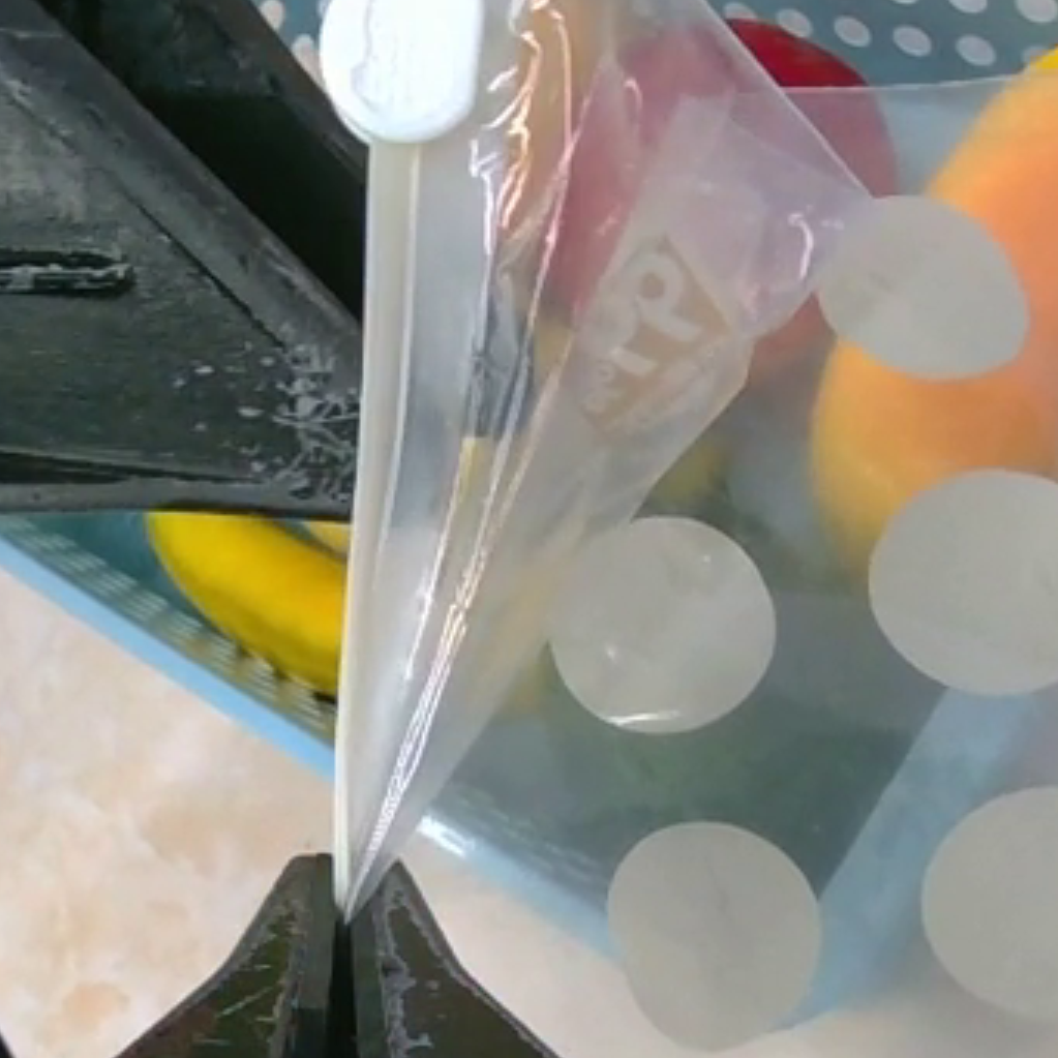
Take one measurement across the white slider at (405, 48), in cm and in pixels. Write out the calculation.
Physical size ≈ 1.5 cm
Edge pixels: (321, 48), (479, 48)
Size in the image = 479 − 321 = 158 px
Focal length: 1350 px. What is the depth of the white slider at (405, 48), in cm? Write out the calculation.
Depth = focal length × physical size ÷ size in the image = 1350 × 1.5 ÷ 158 = 12.8 cm
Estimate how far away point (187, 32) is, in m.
0.143
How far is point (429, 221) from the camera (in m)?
0.127
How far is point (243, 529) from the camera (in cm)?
33.7
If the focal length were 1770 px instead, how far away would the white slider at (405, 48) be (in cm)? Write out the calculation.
Depth = focal length × physical size ÷ size in the image = 1770 × 1.5 ÷ 158 = 16.8 cm
